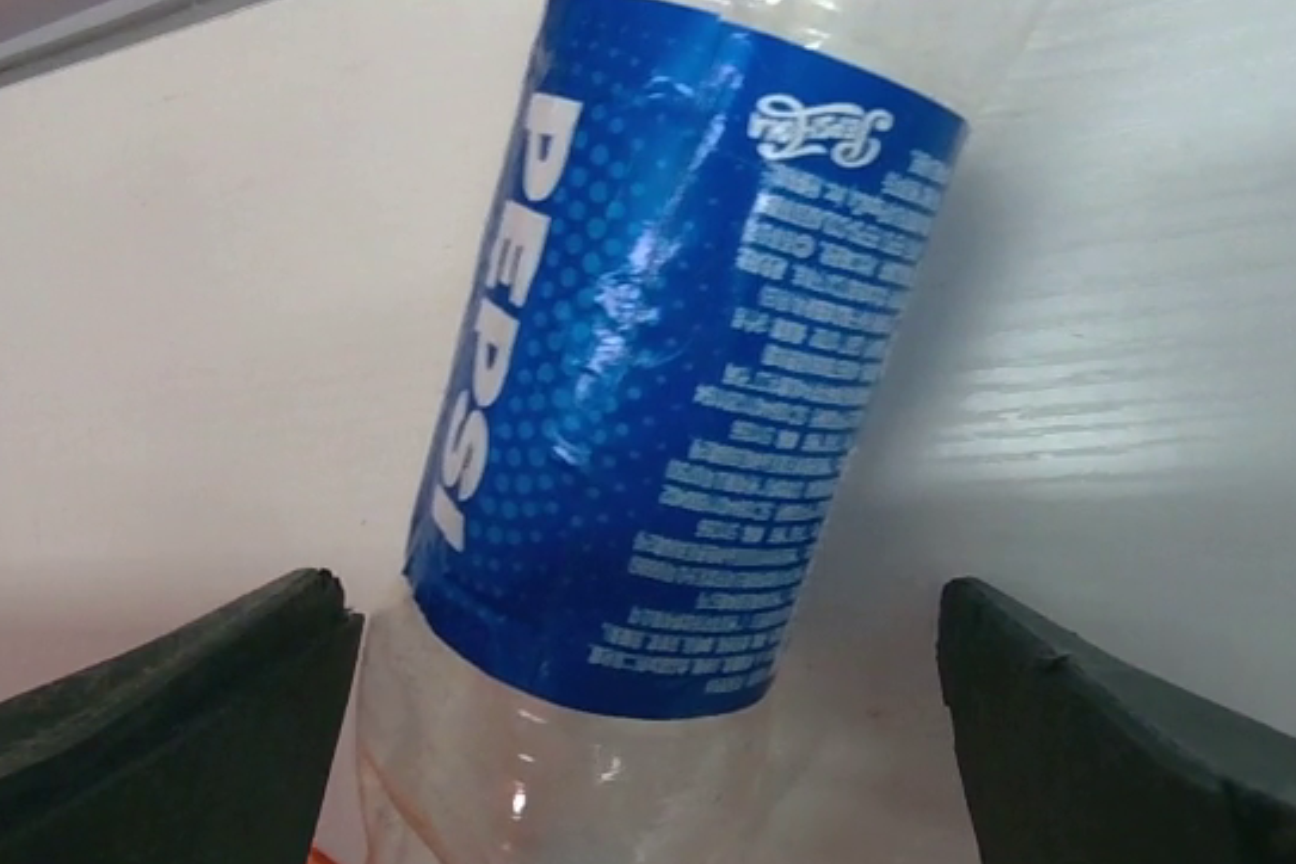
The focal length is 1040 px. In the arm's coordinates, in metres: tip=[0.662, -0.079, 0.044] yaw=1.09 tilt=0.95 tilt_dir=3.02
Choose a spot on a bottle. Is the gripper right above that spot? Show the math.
Bottle: pixel (781, 29)
Spot straight below the gripper: (639, 595)
Gap right in the picture: about 0.034 m
Gap up in the picture: about 0.062 m
Picture right, in the arm's axes = (cos(yaw), sin(yaw)) = (cos(1.09), sin(1.09)) = (0.462, 0.887)
Picture up, in the arm's axes = (-sin(yaw), cos(yaw)) = (-0.887, 0.462)
Move = gap right * picture right + gap up * picture up = 0.034 * (0.462, 0.887) + 0.062 * (-0.887, 0.462) = (-0.039, 0.059) m
Target = tip + move = (0.662, -0.079) + (-0.039, 0.059) = (0.623, -0.020) m
Distance to move = sqrt((-0.039)^2 + 0.059^2) = 0.071 m
Lined up (within 0.02 m)? 0.071 >= 0.02, so no
